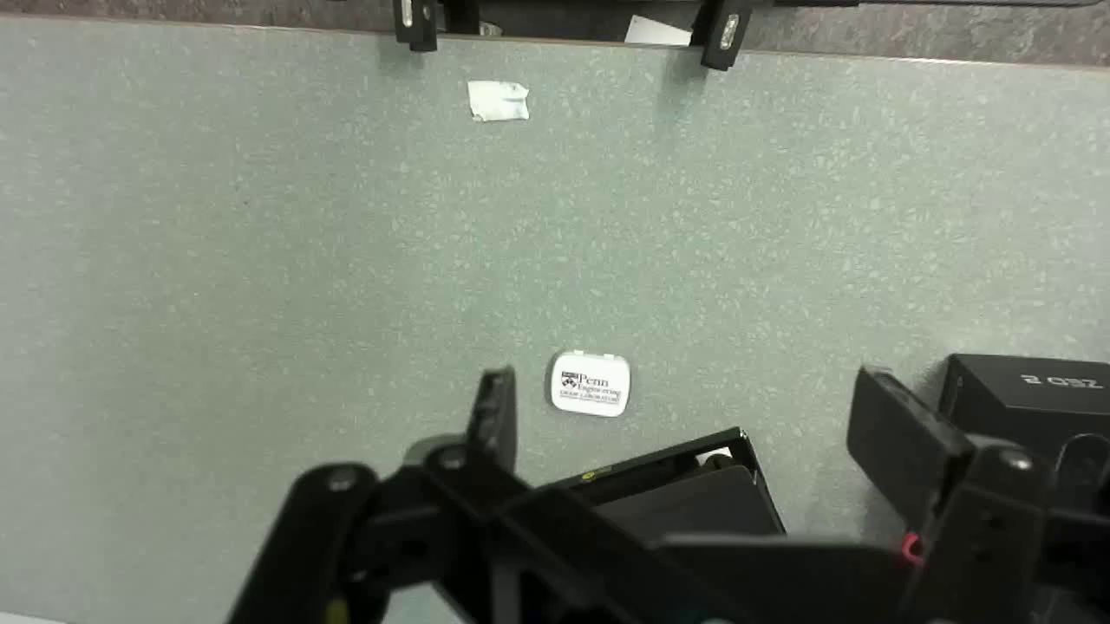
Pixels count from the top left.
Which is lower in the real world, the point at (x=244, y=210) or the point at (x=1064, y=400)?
The point at (x=244, y=210) is lower.
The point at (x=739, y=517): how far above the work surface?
It's 5.7 cm up.
